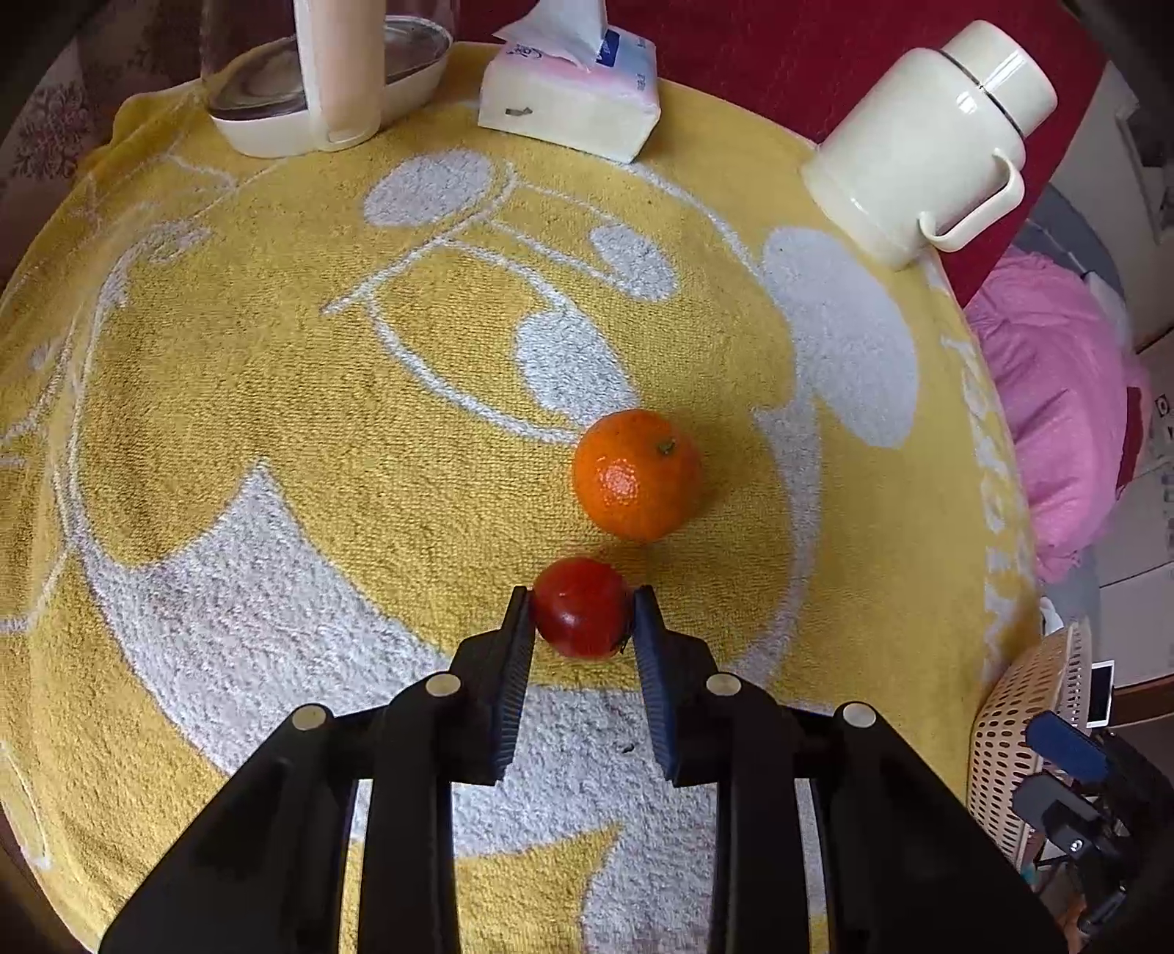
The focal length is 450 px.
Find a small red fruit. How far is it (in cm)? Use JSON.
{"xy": [580, 597], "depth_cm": 11.0}
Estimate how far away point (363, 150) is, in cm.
16.2
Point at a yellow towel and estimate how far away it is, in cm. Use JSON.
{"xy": [299, 398], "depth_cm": 12.9}
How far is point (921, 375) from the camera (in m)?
0.237
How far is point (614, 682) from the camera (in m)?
0.136
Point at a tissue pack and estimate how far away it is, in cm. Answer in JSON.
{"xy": [601, 107], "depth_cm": 17.2}
